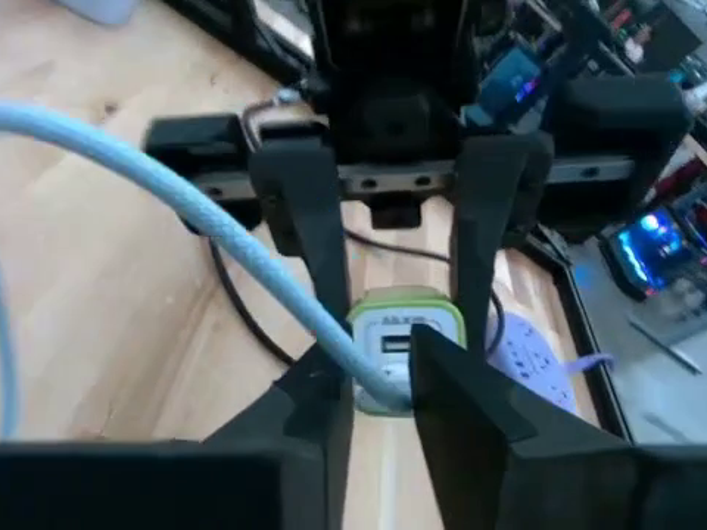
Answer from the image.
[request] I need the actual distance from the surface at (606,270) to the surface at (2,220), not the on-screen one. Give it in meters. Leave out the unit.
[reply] 3.39
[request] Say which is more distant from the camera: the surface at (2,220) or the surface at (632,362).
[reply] surface at (632,362)
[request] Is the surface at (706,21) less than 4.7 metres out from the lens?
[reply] Yes.
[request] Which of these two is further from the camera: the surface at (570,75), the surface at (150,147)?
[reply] surface at (570,75)
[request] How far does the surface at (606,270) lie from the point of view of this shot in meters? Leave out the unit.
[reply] 3.12
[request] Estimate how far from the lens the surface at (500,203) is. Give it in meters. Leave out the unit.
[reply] 0.15
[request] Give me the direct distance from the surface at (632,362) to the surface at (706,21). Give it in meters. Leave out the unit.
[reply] 2.58
